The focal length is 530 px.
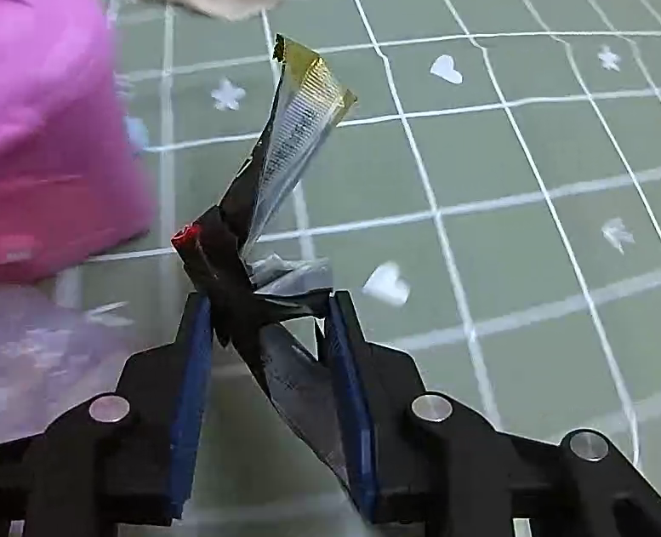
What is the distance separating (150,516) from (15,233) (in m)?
0.114

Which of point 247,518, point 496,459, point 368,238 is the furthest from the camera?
point 368,238

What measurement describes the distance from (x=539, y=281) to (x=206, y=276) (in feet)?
0.398

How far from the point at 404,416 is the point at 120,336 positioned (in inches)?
4.71

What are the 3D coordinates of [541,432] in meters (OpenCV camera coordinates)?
(0.070, 0.056, 0.160)

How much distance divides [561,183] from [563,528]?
0.166m

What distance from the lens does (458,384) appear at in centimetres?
16.7

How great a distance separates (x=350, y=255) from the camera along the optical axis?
186 mm

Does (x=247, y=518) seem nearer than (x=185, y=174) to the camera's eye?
Yes

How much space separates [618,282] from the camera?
0.602 feet

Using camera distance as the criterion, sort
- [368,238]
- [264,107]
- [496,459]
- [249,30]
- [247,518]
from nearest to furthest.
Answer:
1. [496,459]
2. [247,518]
3. [368,238]
4. [264,107]
5. [249,30]

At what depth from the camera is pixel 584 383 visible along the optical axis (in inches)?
6.57

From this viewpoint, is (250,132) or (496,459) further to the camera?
(250,132)

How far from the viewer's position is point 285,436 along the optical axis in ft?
0.520

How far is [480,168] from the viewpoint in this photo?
20.4cm

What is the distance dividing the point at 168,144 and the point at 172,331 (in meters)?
0.081

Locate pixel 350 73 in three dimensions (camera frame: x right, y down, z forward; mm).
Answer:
(10, -87, 225)

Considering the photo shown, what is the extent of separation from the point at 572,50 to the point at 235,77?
0.175 meters

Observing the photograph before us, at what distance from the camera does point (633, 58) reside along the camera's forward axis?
0.788 feet

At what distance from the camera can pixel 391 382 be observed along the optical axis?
9.0 centimetres

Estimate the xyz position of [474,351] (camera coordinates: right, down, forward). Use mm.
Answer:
(48, 29, 172)

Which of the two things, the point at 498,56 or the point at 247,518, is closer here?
the point at 247,518

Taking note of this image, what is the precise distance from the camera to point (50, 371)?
0.528 ft
